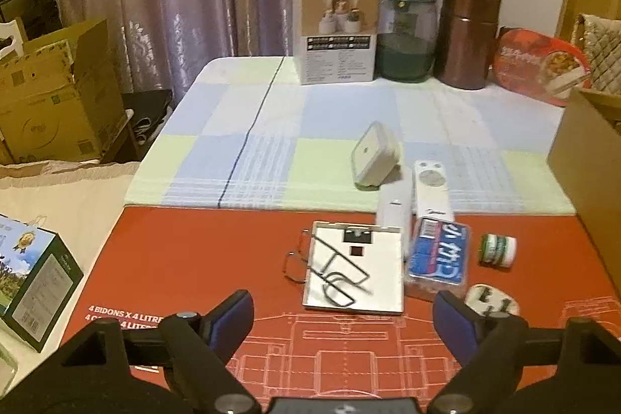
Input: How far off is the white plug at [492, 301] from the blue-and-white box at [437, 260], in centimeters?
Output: 6 centimeters
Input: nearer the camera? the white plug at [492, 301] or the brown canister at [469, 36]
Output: The white plug
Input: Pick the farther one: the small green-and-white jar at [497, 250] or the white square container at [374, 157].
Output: The white square container
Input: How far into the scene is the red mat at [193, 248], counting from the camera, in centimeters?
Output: 37 centimeters
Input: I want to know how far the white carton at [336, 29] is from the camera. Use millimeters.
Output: 580 millimeters
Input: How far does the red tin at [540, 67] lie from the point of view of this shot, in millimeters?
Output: 630 millimeters
